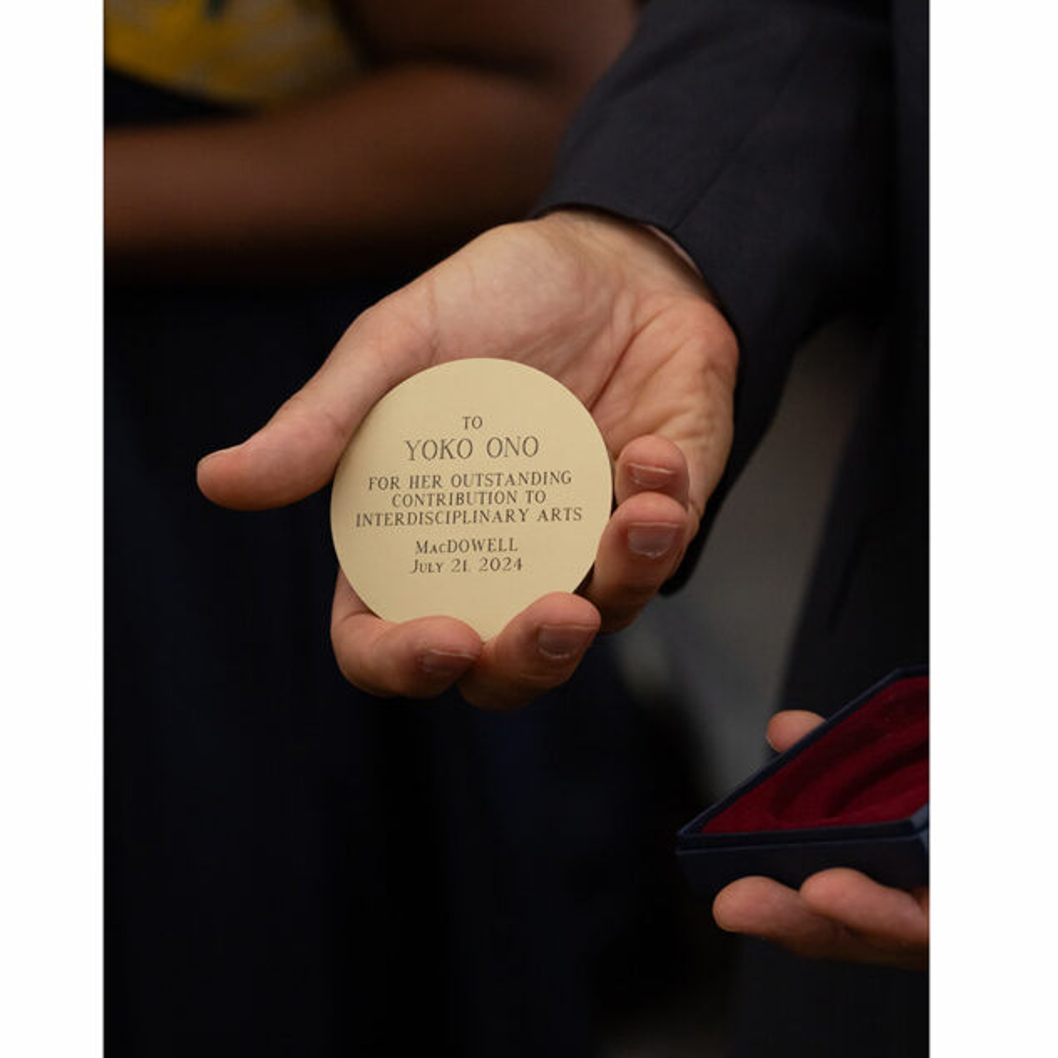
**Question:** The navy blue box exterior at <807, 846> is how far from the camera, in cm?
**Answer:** roughly 61.2 centimeters

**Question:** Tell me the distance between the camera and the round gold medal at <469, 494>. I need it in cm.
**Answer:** roughly 64.2 centimeters

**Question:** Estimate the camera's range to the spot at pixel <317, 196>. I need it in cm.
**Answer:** roughly 70.2 centimeters

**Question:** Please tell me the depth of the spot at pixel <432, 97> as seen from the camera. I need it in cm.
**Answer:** roughly 69.4 centimeters

